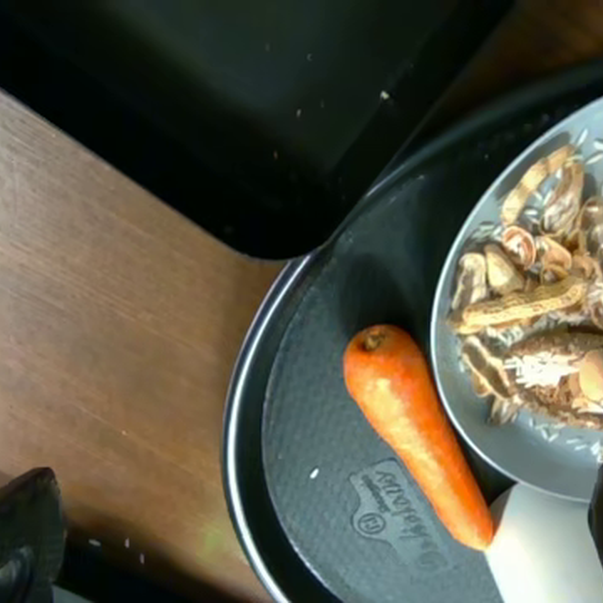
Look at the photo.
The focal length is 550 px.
How far are you from the orange carrot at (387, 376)? Measure from the fingertips.
Answer: 11.4 centimetres
How far is the shallow black tray at (357, 285) laterally from where the fingertips are?
Answer: right 1.0 centimetres
Tell me how far into the scene the shallow black tray at (357, 285) sits, measured from the camera.
Answer: 21.7 centimetres
